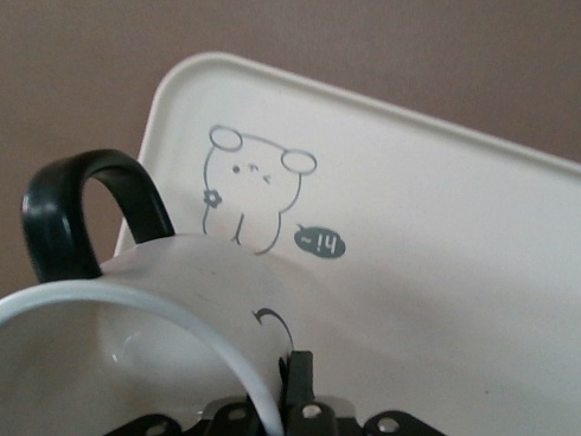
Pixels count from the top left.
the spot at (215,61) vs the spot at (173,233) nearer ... the spot at (173,233)
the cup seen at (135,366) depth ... 205 mm
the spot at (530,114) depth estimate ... 225 mm
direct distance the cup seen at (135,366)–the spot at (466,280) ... 168 mm
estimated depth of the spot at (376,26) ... 229 mm
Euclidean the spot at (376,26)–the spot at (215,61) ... 85 mm
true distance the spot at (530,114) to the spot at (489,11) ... 56 mm
